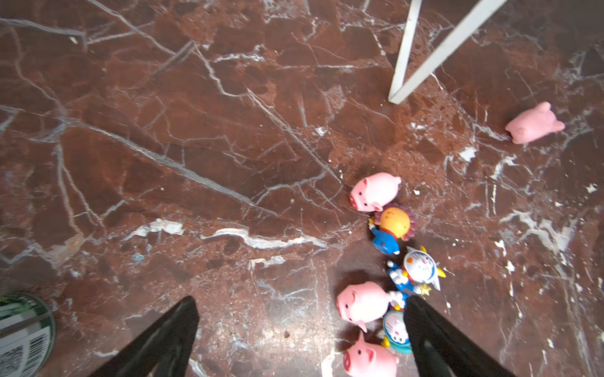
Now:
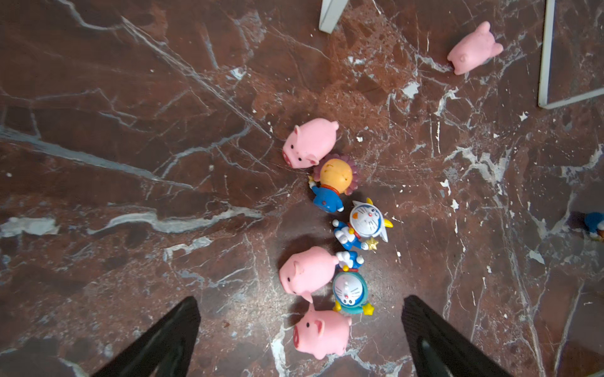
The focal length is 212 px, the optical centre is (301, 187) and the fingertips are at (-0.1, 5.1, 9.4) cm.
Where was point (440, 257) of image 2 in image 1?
[493, 317]
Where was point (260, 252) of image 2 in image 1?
[321, 277]
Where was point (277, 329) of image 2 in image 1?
[328, 351]
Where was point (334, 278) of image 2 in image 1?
[386, 314]
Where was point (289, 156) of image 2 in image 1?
[356, 200]
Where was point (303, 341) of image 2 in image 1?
[354, 366]
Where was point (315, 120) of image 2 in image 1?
[380, 173]
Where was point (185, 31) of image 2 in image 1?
[287, 99]
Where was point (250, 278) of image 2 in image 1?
[311, 299]
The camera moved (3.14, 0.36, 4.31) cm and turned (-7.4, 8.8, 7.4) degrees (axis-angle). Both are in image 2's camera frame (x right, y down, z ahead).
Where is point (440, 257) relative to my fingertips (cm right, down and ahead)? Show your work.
In image 1: (493, 317)
Lens distortion: small
Without the rotation = (493, 317) rotated by (7.4, -8.8, -7.4) degrees = (443, 251)
Disparity in y = 251 - 257 = -6 px, too small to triangulate
Depth by eye ~ 22.4 cm
Right of the camera ~ 14.8 cm
Down from the camera ~ 6.9 cm
Offset = (right, down, depth) - fingertips = (14.8, 6.9, 22.4) - (-0.1, 5.1, 9.4) = (14.9, 1.8, 13.0) cm
Between the fingers? no
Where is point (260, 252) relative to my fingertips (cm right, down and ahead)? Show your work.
In image 1: (321, 277)
Lens distortion: small
Without the rotation = (321, 277) rotated by (7.4, -8.8, -7.4) degrees = (297, 245)
Disparity in x = 297 - 260 = 37 px
Pixels from centre = 297 - 301 = -4 px
Depth = (focal length * move right - pixels from centre * move ahead) / disparity = (212 * 3.14 - (-4) * 4.31) / 37 = (665.68 - (-17.24)) / 37 = 682.92 / 37 = 18.5 cm
Right of the camera ~ -3.6 cm
Down from the camera ~ 5.3 cm
Offset = (right, down, depth) - fingertips = (-3.6, 5.3, 18.5) - (-0.1, 5.1, 9.4) = (-3.5, 0.2, 9.1) cm
Between the fingers? no
